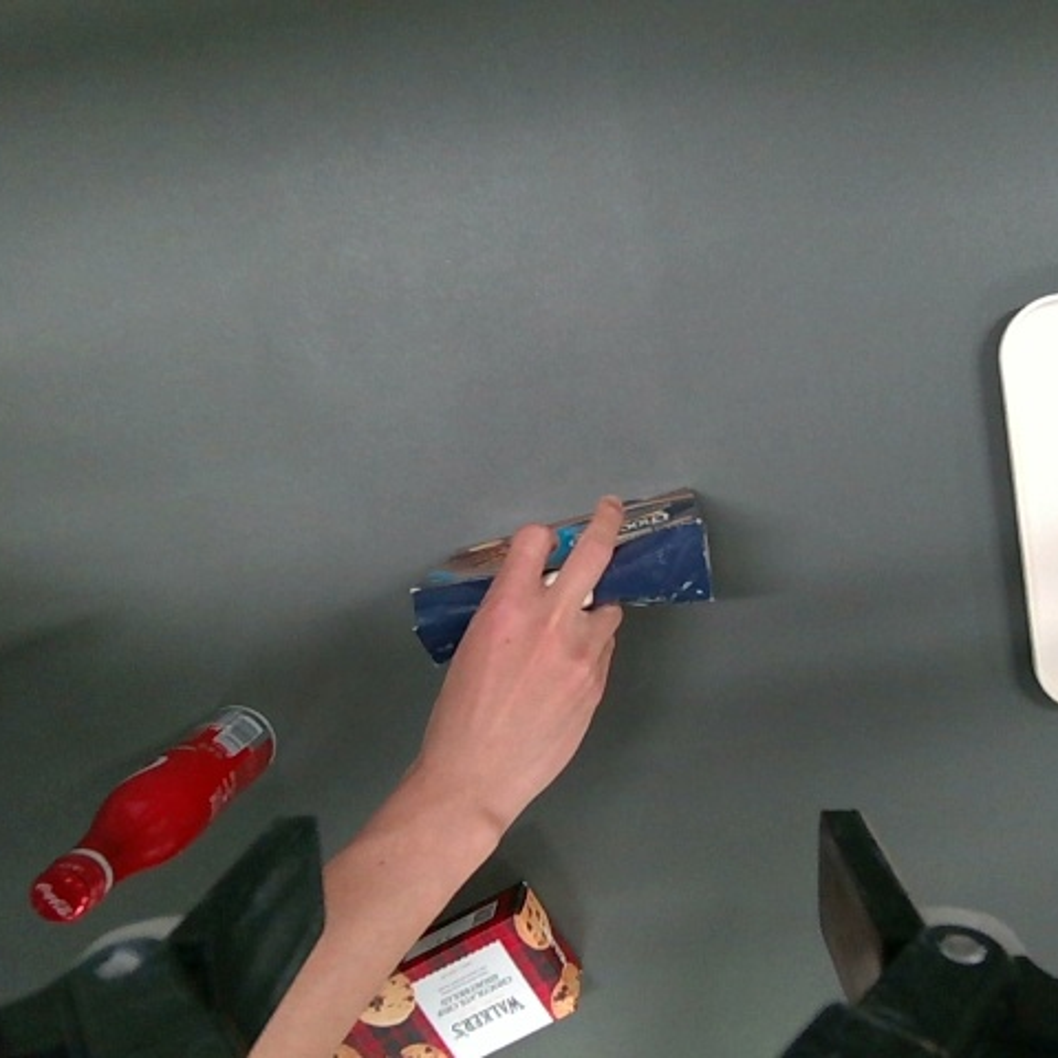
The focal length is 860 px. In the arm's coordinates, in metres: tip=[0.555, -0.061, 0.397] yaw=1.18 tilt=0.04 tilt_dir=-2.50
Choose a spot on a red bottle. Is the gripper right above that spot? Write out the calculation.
Red bottle: at (150, 816)
Going straight down, the gripper lands at: (617, 558)
Error right in the image ≈ -0.239 m
Error up in the image ≈ -0.126 m
Image right, in the arm's axes = (cos(yaw), sin(yaw)) = (cos(1.18), sin(1.18)) = (0.381, 0.925)
Image up, in the arm's axes = (-sin(yaw), cos(yaw)) = (-0.925, 0.381)
Move = error right × image right + error up × image up = -0.239 × (0.381, 0.925) + (-0.126) × (-0.925, 0.381) = (0.025, -0.269) m
Goal = tip + move = (0.555, -0.061) + (0.025, -0.269) = (0.580, -0.330) m
Distance to move = √(0.025² + (-0.269)²) = 0.270 m
Lined up (within 0.02 m)? 0.270 ≥ 0.02, so no
